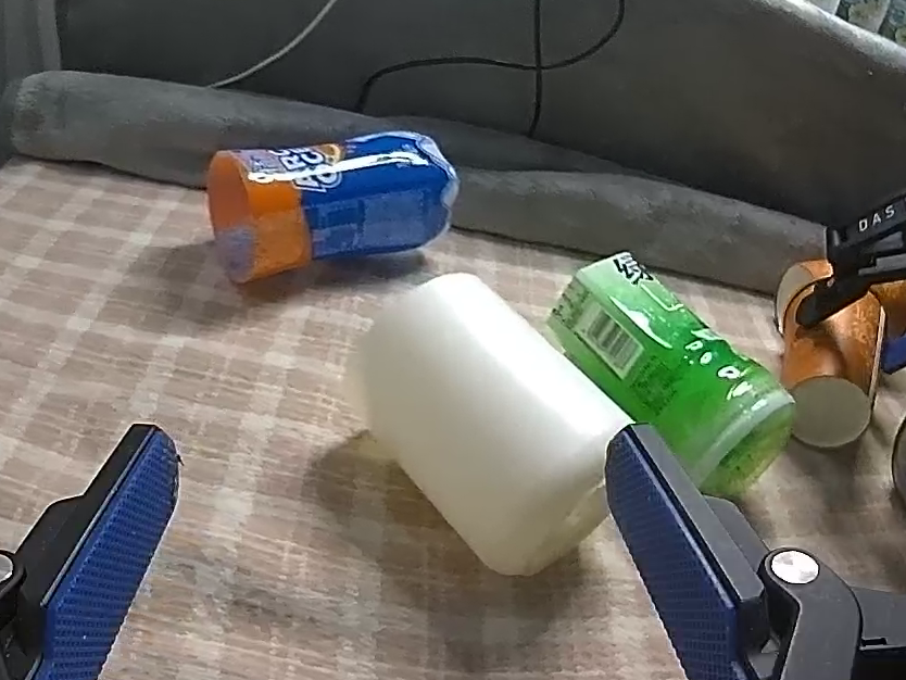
Query: The blue-and-orange cup at (x=330, y=210) narrower than 3 centimeters?
Result: No
Query: The green tea cup at (x=667, y=369): which way does the white cup at (x=493, y=424) have to move to get there, right or left?
Result: Right
Query: Would you say the white cup at (x=493, y=424) is farther from the viewer than the blue-and-orange cup at (x=330, y=210), or closer to the viewer?
Result: Closer
Query: Relative to the green tea cup at (x=667, y=369), how far left/right, up/down and forward/back is the blue-and-orange cup at (x=330, y=210), using the camera's directions? Measure in centimeters. A rough figure will do.
Result: Left by 15 centimeters, then up by 7 centimeters, then forward by 6 centimeters
Query: Should the white cup at (x=493, y=424) go down or up in the frame in order to reach the blue-and-orange cup at (x=330, y=210)?
Result: Up
